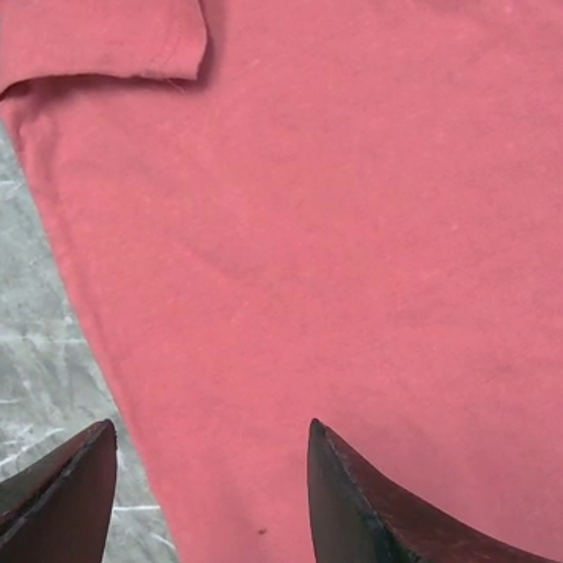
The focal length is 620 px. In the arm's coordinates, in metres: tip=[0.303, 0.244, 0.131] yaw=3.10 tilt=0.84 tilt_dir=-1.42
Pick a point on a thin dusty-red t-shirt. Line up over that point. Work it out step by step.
Thin dusty-red t-shirt: at (409, 216)
Going straight down, the gripper lands at: (281, 390)
Error right in the image ≈ 0.051 m
Error up in the image ≈ 0.071 m
Image right, in the arm's axes = (cos(yaw), sin(yaw)) = (cos(3.10), sin(3.10)) = (-0.999, 0.042)
Image up, in the arm's axes = (-sin(yaw), cos(yaw)) = (-0.042, -0.999)
Move = error right × image right + error up × image up = 0.051 × (-0.999, 0.042) + 0.071 × (-0.042, -0.999) = (-0.054, -0.069) m
New position = tip + move = (0.303, 0.244) + (-0.054, -0.069) = (0.249, 0.175) m
Length of the move = √((-0.054)² + (-0.069)²) = 0.088 m
Lined up before the move (within 0.02 m)? 0.088 ≥ 0.02, so no
